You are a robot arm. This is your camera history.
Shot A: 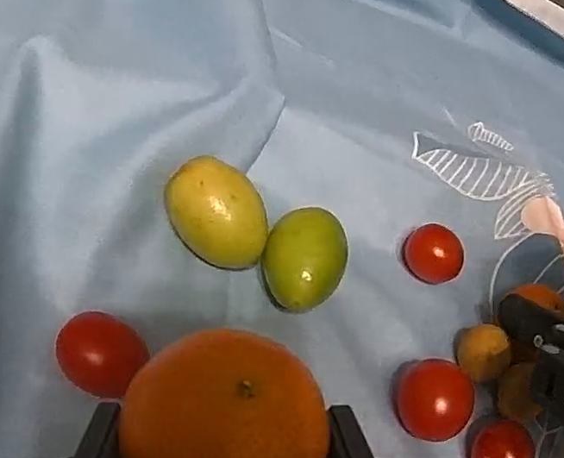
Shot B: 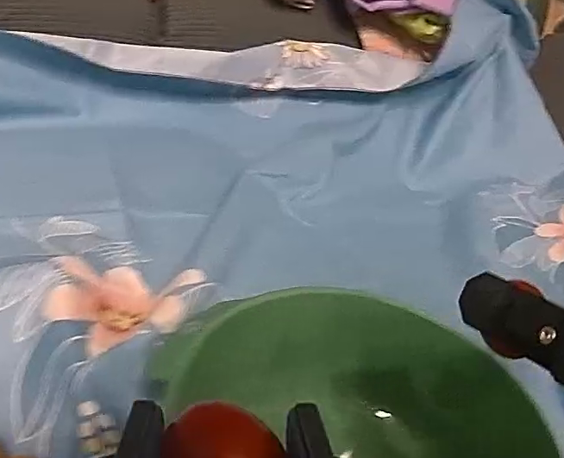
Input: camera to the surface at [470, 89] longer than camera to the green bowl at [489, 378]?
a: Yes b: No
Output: a
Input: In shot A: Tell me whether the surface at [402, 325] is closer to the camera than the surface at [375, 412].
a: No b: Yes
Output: a
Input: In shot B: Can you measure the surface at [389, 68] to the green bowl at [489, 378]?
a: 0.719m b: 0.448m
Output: b
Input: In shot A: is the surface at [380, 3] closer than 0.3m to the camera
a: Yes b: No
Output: b
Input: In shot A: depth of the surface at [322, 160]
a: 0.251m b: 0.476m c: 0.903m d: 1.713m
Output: a
